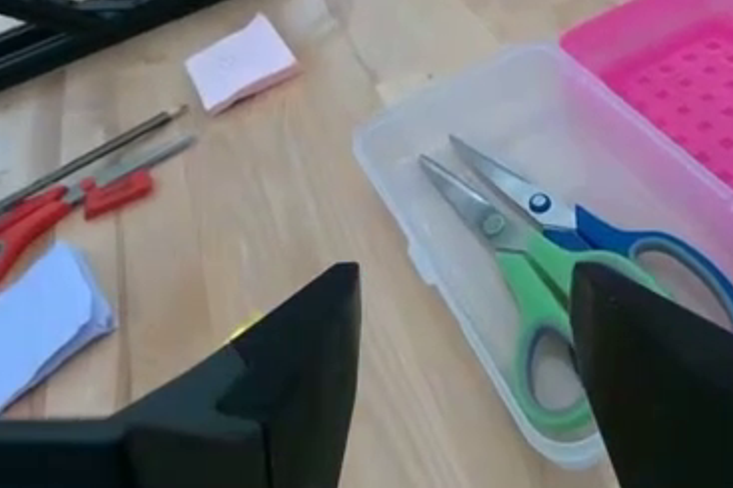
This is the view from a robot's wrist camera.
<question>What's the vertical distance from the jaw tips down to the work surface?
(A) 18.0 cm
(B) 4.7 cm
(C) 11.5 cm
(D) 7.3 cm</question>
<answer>(A)</answer>
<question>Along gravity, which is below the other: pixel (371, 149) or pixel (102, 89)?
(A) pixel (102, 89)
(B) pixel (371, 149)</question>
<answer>(A)</answer>
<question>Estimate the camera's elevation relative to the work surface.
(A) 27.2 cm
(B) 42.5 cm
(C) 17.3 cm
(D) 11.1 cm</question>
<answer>(A)</answer>
